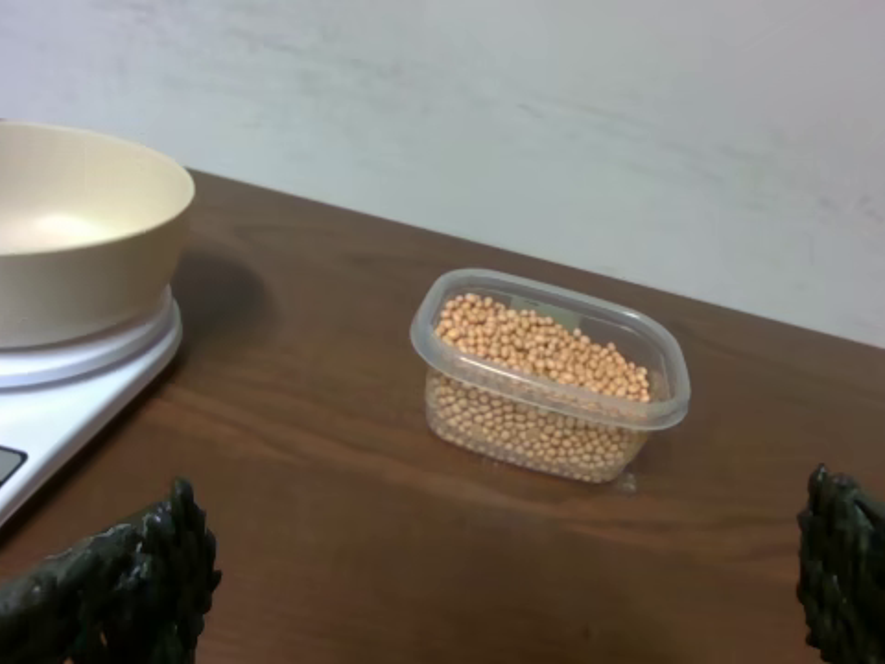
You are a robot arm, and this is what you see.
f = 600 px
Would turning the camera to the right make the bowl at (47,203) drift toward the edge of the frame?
yes
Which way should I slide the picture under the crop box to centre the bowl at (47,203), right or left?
right
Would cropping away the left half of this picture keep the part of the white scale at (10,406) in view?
no
